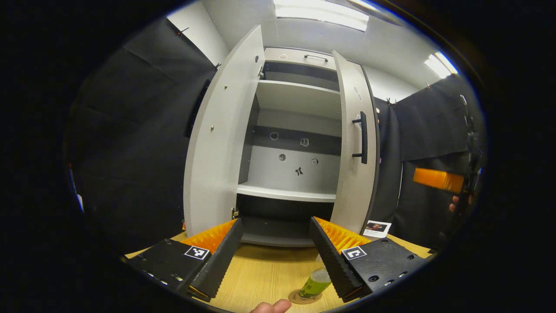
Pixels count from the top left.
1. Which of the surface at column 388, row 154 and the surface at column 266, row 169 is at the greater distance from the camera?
The surface at column 388, row 154
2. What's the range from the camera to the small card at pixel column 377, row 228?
0.640 m
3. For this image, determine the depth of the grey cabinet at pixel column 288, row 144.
0.720 m
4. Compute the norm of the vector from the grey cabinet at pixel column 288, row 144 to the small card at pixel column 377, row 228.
0.843 m
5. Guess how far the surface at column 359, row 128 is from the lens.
0.386 m
